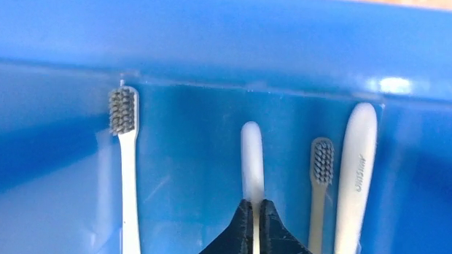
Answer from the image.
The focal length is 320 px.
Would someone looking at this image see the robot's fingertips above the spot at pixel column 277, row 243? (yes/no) yes
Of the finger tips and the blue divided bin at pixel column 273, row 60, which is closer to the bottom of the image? the finger tips
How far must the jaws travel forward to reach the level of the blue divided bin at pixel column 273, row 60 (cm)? 4.9 cm
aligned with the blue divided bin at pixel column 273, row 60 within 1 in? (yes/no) no
